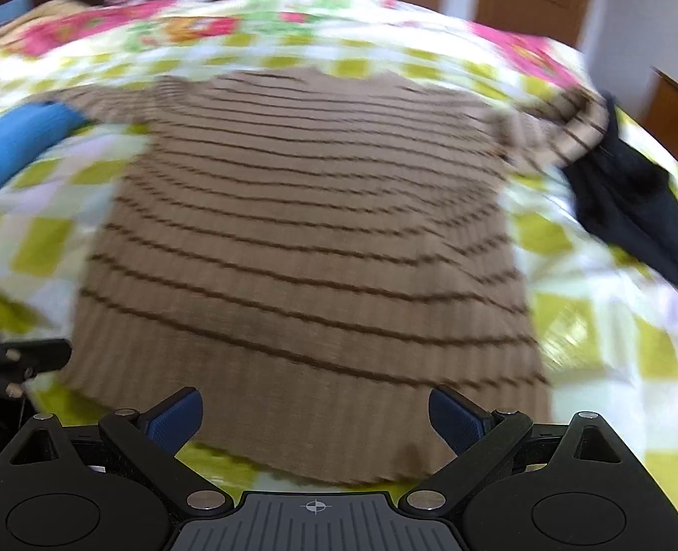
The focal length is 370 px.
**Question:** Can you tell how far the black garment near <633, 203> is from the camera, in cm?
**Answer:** 26.0 cm

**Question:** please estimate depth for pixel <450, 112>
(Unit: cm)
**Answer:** 40.9 cm

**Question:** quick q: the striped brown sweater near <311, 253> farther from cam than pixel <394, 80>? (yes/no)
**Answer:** no

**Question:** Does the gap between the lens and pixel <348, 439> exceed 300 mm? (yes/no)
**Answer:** no

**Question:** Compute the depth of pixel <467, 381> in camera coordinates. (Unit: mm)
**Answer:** 187 mm

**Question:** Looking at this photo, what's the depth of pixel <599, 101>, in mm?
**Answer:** 298 mm

